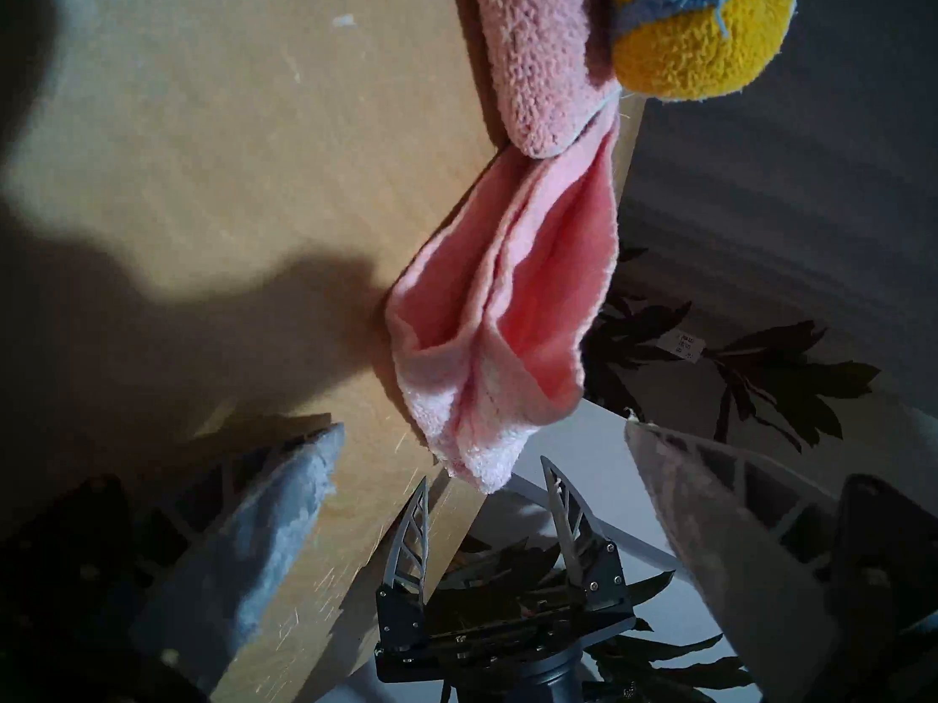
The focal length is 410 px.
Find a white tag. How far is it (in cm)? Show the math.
Position in the image: (678, 342)
Opposite edges: (663, 335), (701, 353)
Size in the image = sqrt((701 - 663)^2 + (353 - 335)^2) = 42 px
Physical size ≈ 12.1 cm
Distance from the camera = focal length * physical size / size in the image = 410 * 12.1 / 42 = 118.1 cm
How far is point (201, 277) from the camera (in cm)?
6.6
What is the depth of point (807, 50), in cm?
63.8
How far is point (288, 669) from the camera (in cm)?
17.4
